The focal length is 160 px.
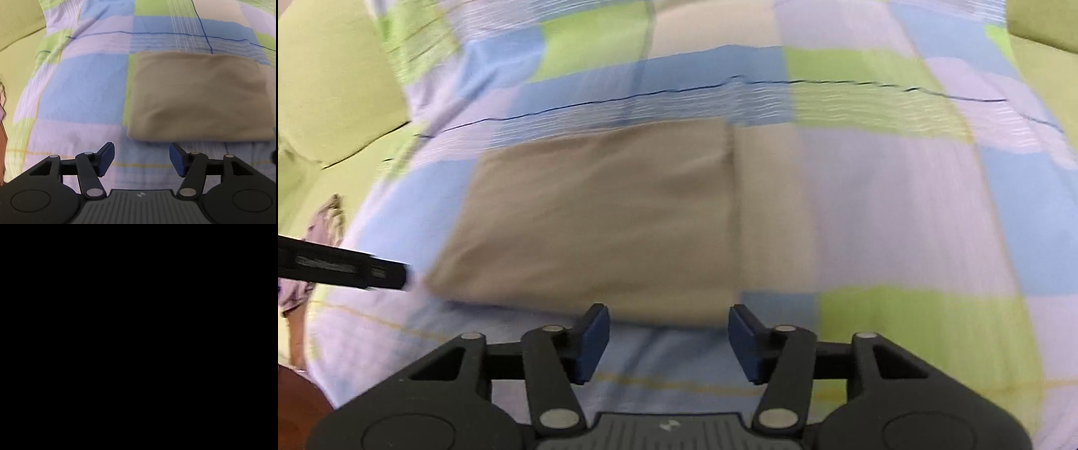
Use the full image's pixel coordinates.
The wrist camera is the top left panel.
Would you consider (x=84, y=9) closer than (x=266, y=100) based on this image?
No

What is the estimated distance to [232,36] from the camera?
0.28 meters

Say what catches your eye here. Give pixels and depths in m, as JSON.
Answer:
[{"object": "checked bedsheet", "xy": [82, 89], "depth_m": 0.235}]

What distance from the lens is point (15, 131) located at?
19.7 cm

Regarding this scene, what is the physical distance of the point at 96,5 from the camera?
33.9 cm

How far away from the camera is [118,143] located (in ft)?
0.65

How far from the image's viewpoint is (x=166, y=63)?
0.25 meters

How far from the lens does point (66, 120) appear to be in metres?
0.21

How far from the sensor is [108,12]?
0.33 m

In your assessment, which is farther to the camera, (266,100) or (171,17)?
(171,17)

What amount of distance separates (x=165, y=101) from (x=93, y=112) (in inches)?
3.99

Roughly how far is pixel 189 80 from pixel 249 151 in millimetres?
143

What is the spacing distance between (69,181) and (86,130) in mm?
74

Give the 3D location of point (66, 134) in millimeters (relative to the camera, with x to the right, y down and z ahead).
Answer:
(-100, 31, 206)

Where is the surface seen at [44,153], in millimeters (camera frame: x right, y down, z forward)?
(-131, 58, 187)

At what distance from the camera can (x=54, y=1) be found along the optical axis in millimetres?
328

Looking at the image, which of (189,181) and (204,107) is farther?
(204,107)

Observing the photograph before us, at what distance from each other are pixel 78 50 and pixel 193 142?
254 mm
